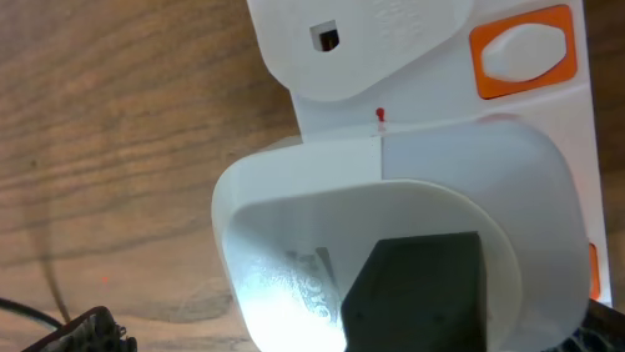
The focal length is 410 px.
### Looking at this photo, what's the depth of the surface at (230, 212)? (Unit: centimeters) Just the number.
8.3

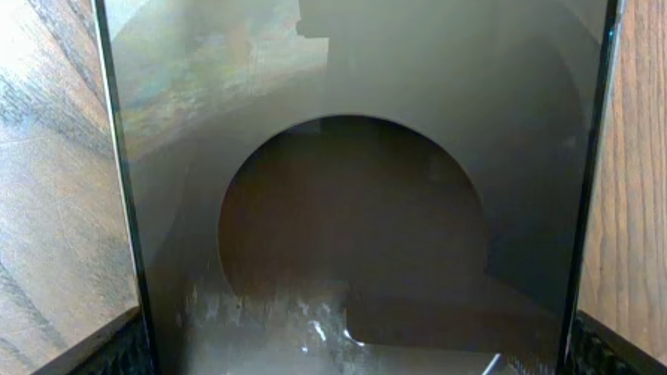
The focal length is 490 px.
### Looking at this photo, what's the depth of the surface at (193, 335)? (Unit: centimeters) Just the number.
9.7

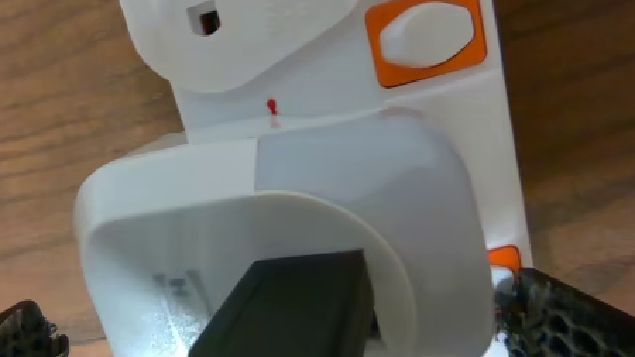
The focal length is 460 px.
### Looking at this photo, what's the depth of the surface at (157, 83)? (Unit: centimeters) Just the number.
12.3

